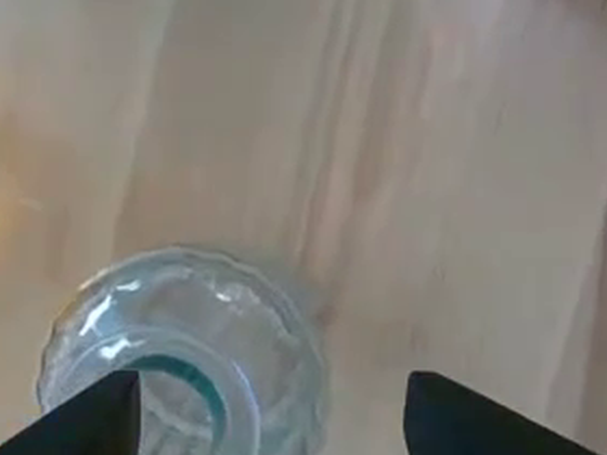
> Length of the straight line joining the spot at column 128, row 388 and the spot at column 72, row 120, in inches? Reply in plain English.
distance from the spot at column 128, row 388 to the spot at column 72, row 120 is roughly 5 inches
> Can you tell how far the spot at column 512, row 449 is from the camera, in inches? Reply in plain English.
Seen from the camera, the spot at column 512, row 449 lies at a depth of 3 inches.
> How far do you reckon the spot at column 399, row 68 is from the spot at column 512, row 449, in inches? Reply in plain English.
Measured in 3D, the distance from the spot at column 399, row 68 to the spot at column 512, row 449 is 6 inches.
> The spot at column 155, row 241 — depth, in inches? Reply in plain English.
The spot at column 155, row 241 is at a depth of 8 inches.
